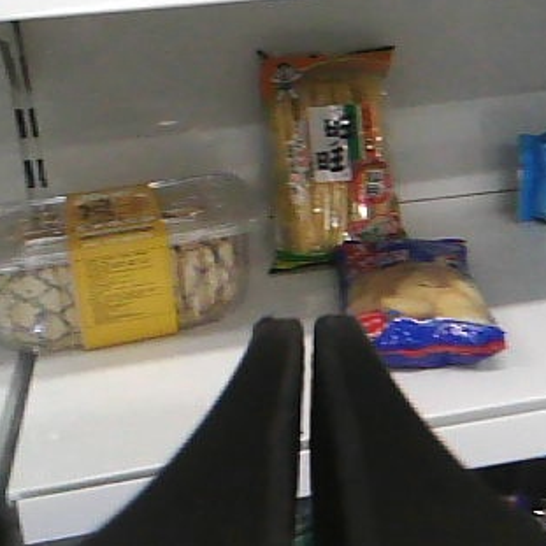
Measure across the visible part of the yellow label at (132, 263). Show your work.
True size ≈ 7.1 cm
Edge pixels: (71, 273), (170, 257)
Apparent size = √((170 − 71)² + (273 − 257)²) = 100 px
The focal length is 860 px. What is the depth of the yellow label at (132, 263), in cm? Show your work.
Depth = focal length × true size / apparent size = 860 × 7.1 / 100 = 61.1 cm
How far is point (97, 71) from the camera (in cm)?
80.9
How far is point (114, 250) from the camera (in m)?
0.632
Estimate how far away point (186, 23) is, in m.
0.813
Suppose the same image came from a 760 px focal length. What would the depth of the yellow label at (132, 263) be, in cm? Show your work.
Depth = focal length × true size / apparent size = 760 × 7.1 / 100 = 54.0 cm
